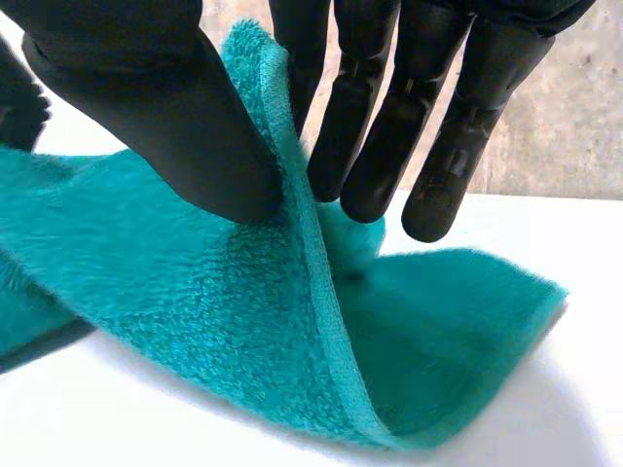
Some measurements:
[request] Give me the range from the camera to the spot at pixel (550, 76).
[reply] 42.7 centimeters
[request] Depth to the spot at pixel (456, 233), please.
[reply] 37.1 centimeters
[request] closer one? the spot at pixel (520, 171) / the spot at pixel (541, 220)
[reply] the spot at pixel (541, 220)
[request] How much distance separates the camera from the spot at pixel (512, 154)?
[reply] 46.9 centimeters
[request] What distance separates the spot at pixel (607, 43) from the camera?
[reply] 39.1 centimeters
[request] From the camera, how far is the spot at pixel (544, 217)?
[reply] 38.8 centimeters
